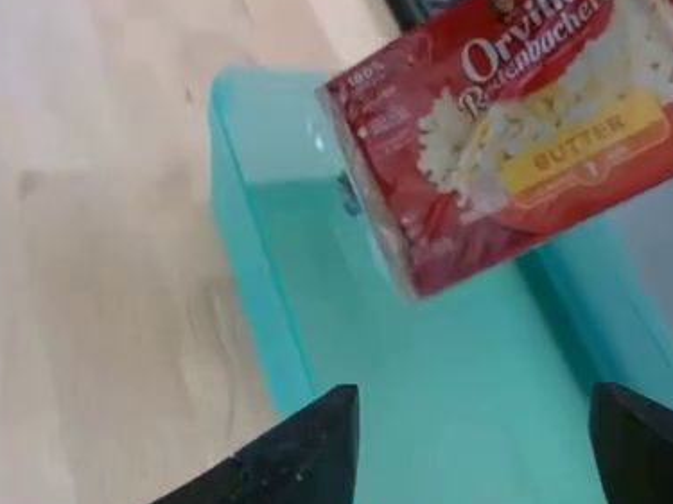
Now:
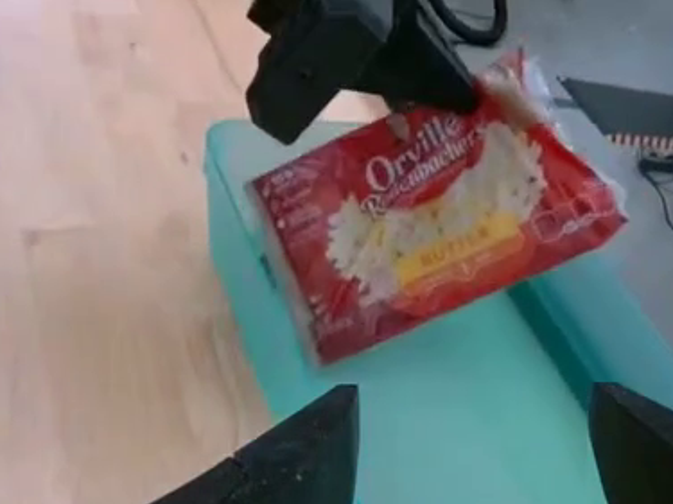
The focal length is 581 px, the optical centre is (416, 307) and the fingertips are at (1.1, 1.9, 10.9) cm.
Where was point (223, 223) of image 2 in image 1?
[224, 176]
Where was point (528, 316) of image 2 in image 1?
[535, 290]
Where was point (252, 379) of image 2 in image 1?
[250, 346]
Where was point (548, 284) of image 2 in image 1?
[559, 260]
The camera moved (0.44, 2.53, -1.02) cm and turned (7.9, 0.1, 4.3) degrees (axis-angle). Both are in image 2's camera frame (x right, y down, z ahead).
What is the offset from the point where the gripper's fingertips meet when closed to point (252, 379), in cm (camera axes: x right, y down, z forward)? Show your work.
In image 1: (250, 346)
Lens distortion: small
With the camera's turn undone = (250, 346) rotated by (-7.9, -0.1, -4.3) degrees = (252, 440)
Parallax in y = 440 − 379 = 61 px
Pixels from centre = 440 − 307 = 133 px
Depth = (focal length × move down − pixels from centre × move ahead) ÷ parallax = (581 × 2.53 − 133 × (-1.02)) ÷ 61 = (1469.93 − (-135.66)) ÷ 61 = 1605.59 ÷ 61 = 26.3 cm
Right of the camera = (x − centre x) × depth ÷ focal length = (252 − 416) × 26.3 ÷ 581 = -7.4 cm
Down from the camera = (y − centre y) × depth ÷ focal length = (379 − 307) × 26.3 ÷ 581 = 3.3 cm
Offset = (right, down, depth) − fingertips = (-7.4, 3.3, 26.3) − (1.1, 1.9, 10.9) = (-8.5, 1.4, 15.4) cm
Is that point where the fingertips would close? no
